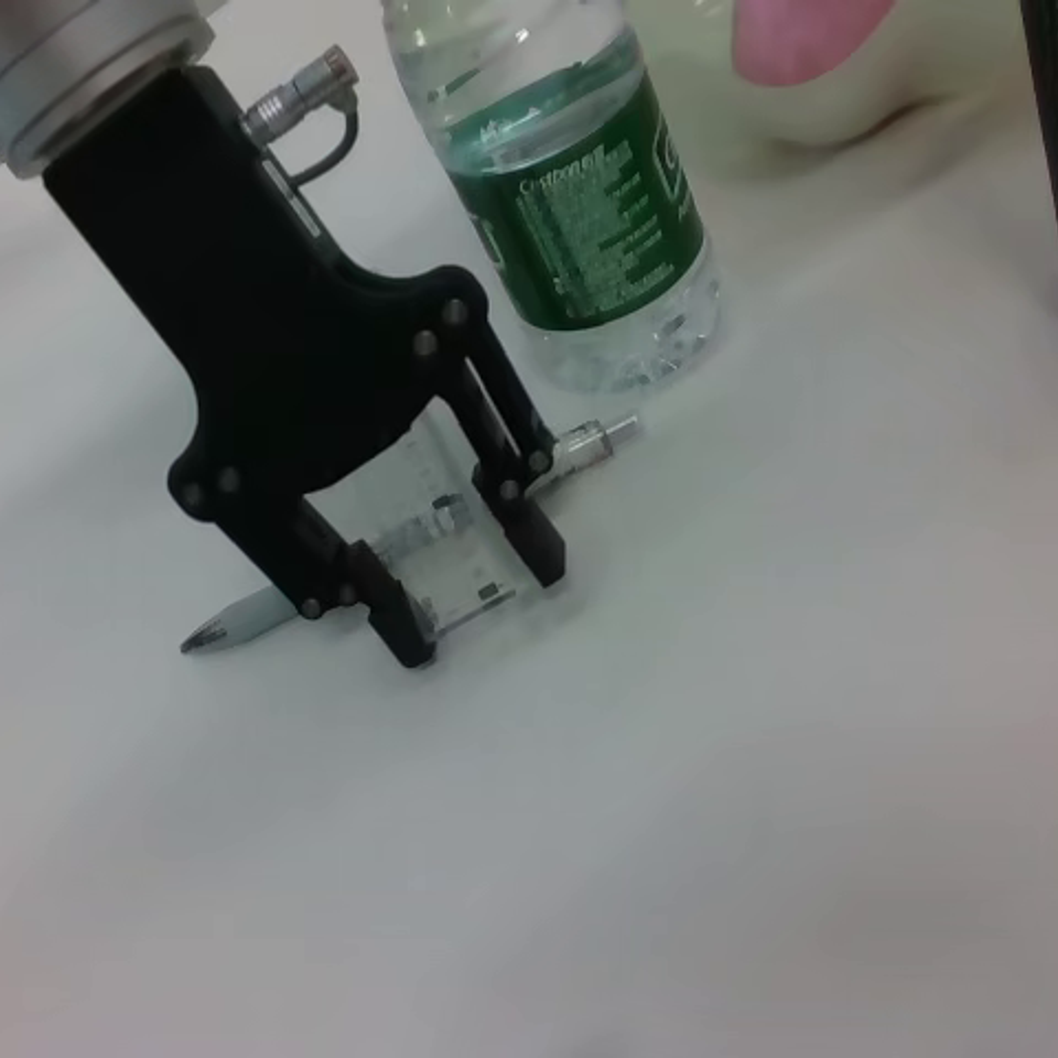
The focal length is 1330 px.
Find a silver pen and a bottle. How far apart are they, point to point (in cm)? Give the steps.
Silver pen: at (594, 441), depth ≈ 37.4 cm
Bottle: at (530, 93), depth ≈ 32.9 cm
Gap across the image ≈ 8.5 cm
Depth gap = 37.4 - 32.9 = 4.5 cm
Total distance = sqrt(gap across the image^2 + depth gap^2) = sqrt(8.5^2 + 4.5^2) = 9.6 cm
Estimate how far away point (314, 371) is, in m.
0.290
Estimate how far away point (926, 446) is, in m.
0.331
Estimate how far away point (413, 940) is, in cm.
29.6
